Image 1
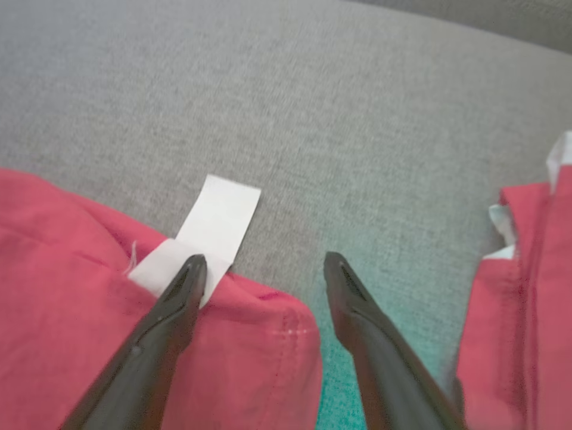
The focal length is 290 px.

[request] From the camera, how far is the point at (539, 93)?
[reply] Roughly 7.2 inches.
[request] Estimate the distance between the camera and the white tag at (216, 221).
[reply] Roughly 4.7 inches.
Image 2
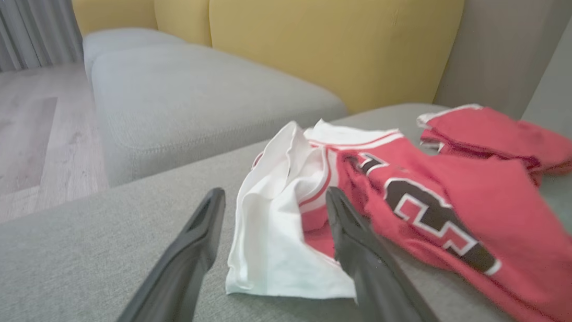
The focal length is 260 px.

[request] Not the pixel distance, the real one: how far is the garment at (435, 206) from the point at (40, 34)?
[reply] Roughly 142.5 inches.
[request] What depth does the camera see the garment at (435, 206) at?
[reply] Roughly 6.6 inches.
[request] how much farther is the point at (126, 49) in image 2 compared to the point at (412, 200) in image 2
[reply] Roughly 40.5 inches.
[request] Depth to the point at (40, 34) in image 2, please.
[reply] Roughly 93.6 inches.
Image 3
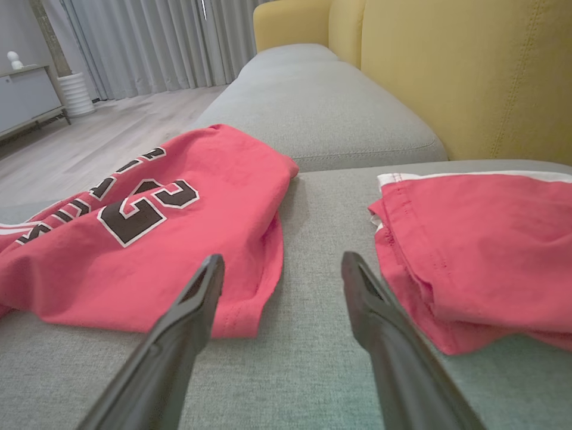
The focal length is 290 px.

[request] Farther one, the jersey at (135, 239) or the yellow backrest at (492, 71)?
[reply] The yellow backrest.
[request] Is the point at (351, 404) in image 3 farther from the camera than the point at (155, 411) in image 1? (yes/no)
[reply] Yes.
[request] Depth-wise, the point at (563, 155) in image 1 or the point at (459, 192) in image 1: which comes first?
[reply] The point at (563, 155) in image 1.
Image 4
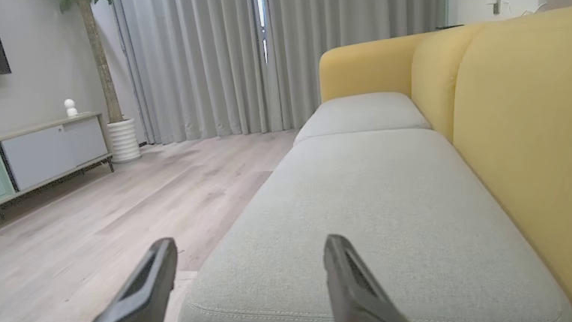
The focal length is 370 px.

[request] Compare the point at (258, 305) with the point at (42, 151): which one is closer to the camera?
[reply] The point at (258, 305).
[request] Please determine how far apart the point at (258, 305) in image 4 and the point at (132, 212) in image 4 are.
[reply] Roughly 64.9 inches.
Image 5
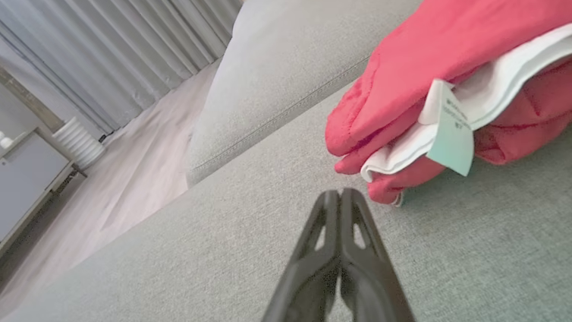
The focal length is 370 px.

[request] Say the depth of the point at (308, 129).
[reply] Roughly 14.4 inches.
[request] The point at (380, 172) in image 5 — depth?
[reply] Roughly 7.2 inches.
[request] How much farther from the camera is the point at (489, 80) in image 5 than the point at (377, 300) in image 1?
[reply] 1.7 inches.
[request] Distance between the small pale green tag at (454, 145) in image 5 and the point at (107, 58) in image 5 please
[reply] Roughly 159.5 inches.
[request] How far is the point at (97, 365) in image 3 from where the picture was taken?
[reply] Roughly 6.1 inches.
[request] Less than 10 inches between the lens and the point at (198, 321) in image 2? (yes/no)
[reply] Yes.
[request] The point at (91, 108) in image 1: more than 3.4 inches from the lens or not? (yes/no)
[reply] Yes.
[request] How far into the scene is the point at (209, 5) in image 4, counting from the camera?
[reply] Roughly 140.4 inches.
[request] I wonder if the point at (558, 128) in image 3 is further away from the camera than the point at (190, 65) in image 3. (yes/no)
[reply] No.
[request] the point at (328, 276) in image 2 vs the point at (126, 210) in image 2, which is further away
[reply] The point at (126, 210) in image 2.
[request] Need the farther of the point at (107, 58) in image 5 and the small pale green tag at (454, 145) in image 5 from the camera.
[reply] The point at (107, 58) in image 5.
